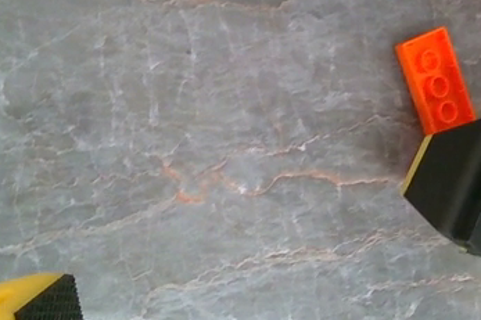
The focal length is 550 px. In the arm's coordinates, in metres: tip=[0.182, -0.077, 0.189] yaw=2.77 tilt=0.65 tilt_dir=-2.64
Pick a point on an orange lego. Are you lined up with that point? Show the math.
Orange lego: at (429, 60)
Going straight down, the gripper lands at: (140, 184)
Error right in the picture ≈ 0.162 m
Error up in the picture ≈ 0.062 m
Picture right, in the arm's axes = (cos(yaw), sin(yaw)) = (cos(2.77), sin(2.77)) = (-0.932, 0.363)
Picture up, in the arm's axes = (-sin(yaw), cos(yaw)) = (-0.363, -0.932)
Move = error right × picture right + error up × picture up = 0.162 × (-0.932, 0.363) + 0.062 × (-0.363, -0.932) = (-0.173, 0.001) m
Target = tip + move = (0.182, -0.077) + (-0.173, 0.001) = (0.009, -0.076) m
Length of the move = √((-0.173)² + 0.001²) = 0.173 m
Lined up (within 0.02 m)? 0.173 ≥ 0.02, so no
